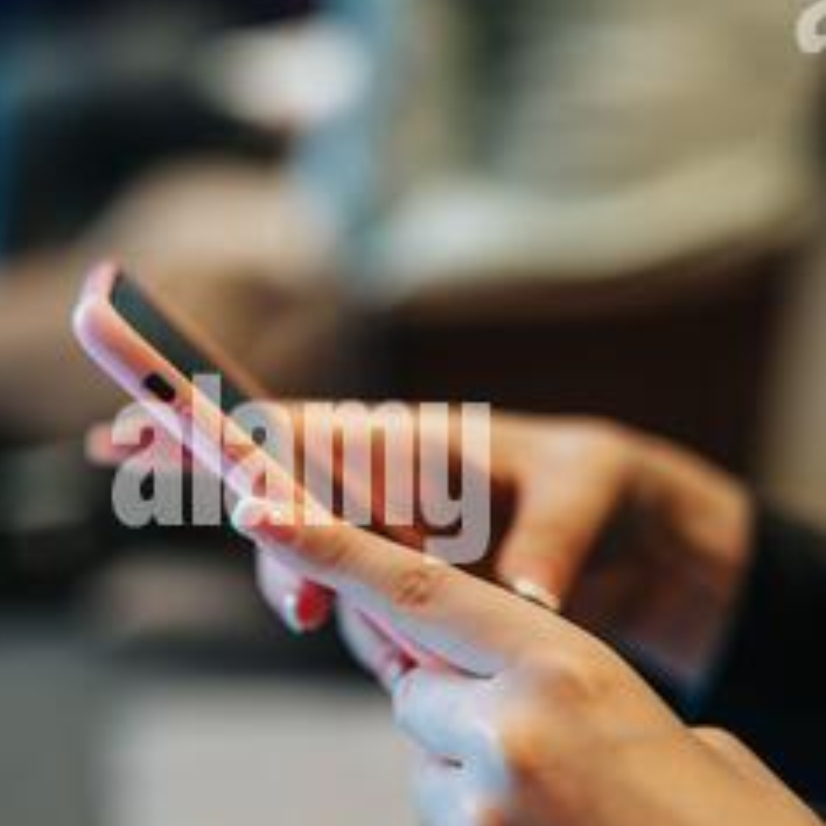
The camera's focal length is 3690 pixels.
- From where this photo was taken, how far away is pixel [575, 719]?
- It's 34.4 inches away.
- Let me know the depth of the smartphone located at [208, 404].
- That's 37.1 inches.
- Camera distance of pixel [547, 652]?
- Somewhere near 34.9 inches.
